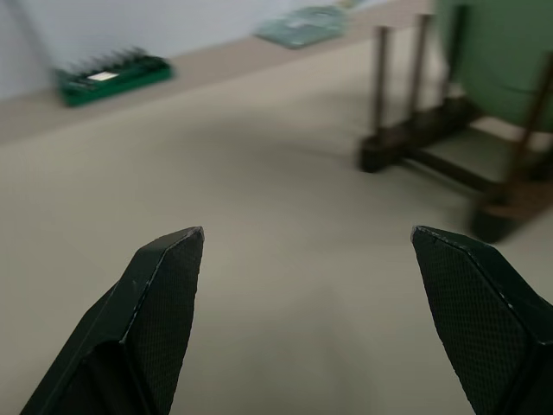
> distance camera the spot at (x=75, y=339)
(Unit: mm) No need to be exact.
59
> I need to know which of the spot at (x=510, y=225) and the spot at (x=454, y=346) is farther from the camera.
spot at (x=510, y=225)
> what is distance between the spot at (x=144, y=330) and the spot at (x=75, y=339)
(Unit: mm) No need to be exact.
11
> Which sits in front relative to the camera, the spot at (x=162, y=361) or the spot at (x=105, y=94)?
spot at (x=162, y=361)
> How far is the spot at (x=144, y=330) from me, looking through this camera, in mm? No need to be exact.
63
